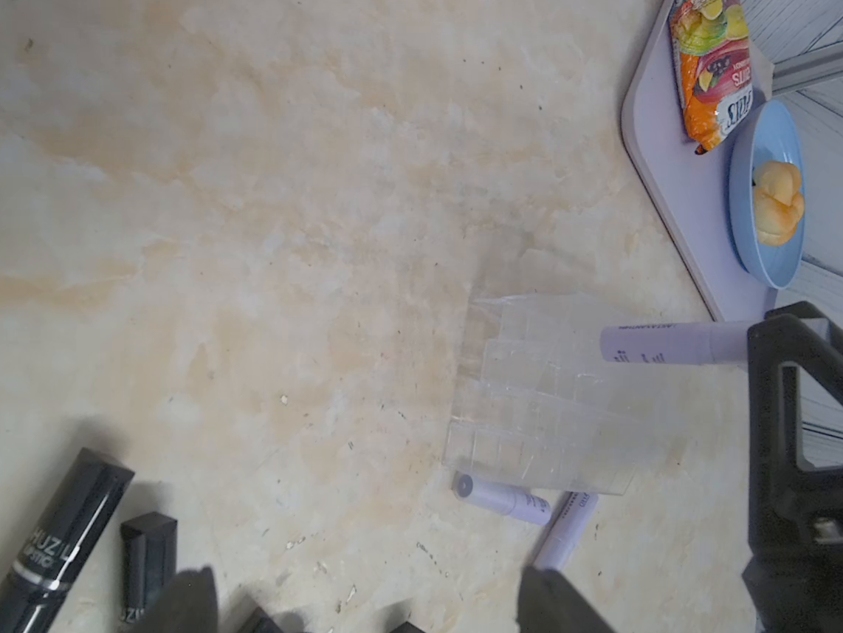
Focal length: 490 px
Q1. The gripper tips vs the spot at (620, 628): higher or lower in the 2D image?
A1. Higher

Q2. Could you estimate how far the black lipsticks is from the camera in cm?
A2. 15.8 cm

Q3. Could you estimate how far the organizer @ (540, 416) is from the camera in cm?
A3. 33.8 cm

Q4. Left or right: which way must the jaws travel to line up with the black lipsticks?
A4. Left

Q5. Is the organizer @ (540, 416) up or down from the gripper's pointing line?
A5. Down

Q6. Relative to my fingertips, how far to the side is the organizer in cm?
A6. 12.7 cm to the right

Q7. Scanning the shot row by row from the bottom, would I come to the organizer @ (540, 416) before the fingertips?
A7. No

